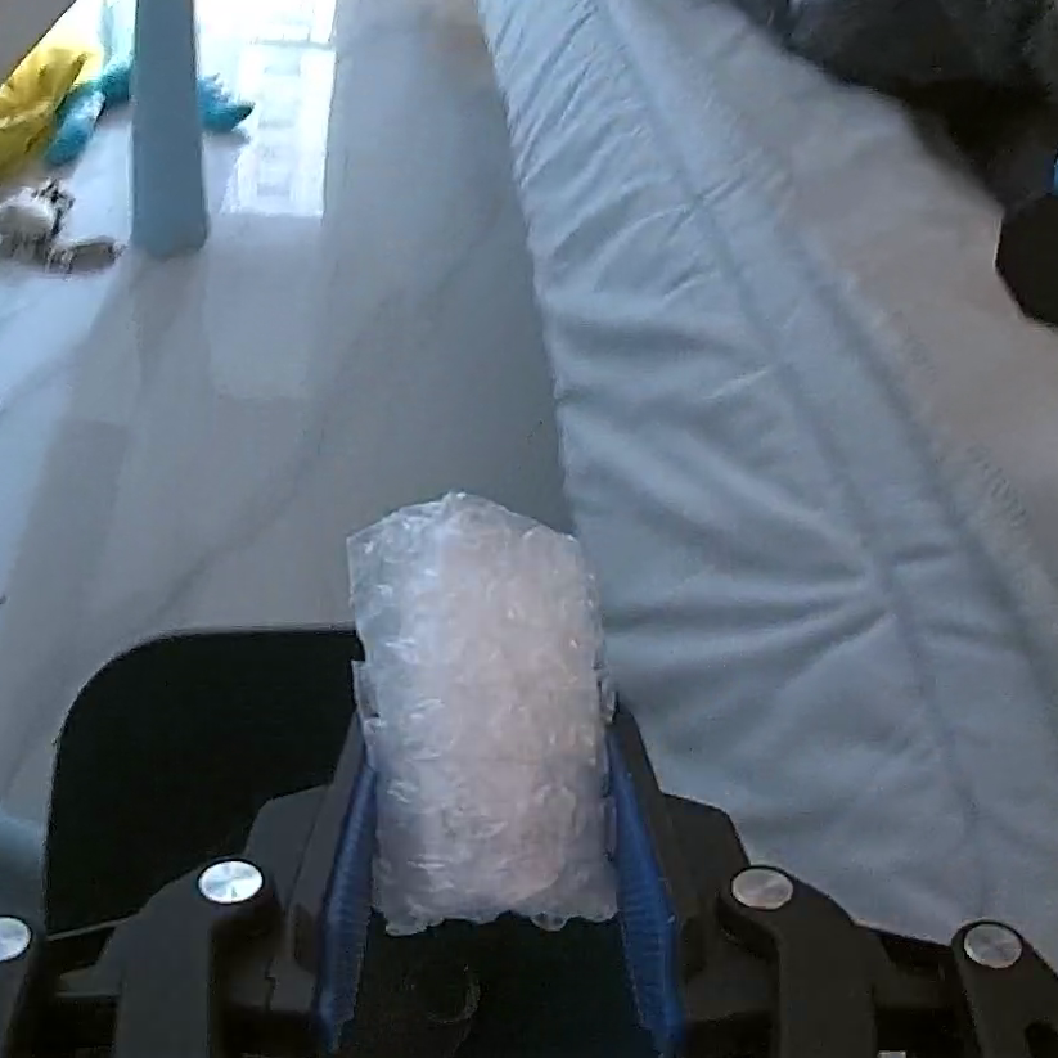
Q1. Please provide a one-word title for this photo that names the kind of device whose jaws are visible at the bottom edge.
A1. Gripper

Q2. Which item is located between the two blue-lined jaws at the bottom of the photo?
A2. The bubble-wrapped bundle

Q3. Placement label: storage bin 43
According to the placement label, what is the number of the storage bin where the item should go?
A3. The item should go in storage bin 43.

Q4. Depth estimate for the bubble wrap wad at column 481, row 712, please. Answer in inches. No need to be exact.
A4. Around 4 inches.

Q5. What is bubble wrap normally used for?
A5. It is normally used to cushion and protect fragile items during shipping or storage.

